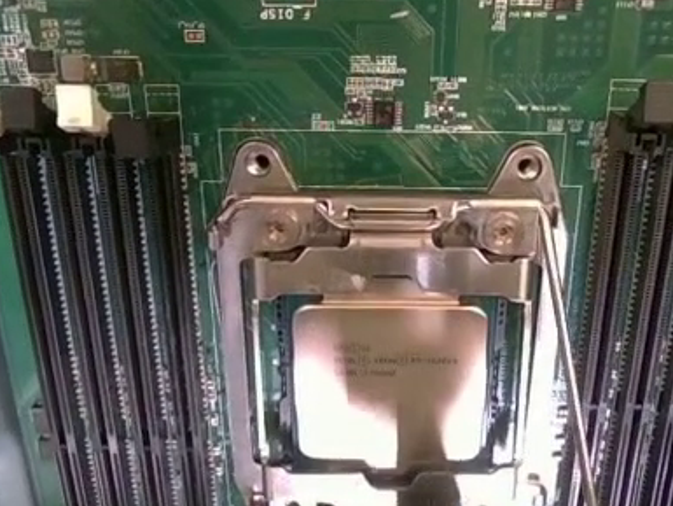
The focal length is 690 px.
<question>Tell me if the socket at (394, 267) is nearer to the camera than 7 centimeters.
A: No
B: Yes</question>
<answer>A</answer>
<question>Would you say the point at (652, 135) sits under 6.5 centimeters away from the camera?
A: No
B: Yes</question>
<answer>A</answer>
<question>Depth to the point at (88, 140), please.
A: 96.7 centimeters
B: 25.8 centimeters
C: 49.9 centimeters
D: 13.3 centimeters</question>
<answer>D</answer>
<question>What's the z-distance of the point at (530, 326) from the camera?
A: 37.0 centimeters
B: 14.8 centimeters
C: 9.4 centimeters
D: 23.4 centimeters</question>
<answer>B</answer>
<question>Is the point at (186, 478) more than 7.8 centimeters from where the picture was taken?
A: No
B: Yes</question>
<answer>B</answer>
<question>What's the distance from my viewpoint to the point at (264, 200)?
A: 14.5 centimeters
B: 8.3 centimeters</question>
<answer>A</answer>
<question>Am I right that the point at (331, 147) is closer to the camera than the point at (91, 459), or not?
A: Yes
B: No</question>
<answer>A</answer>
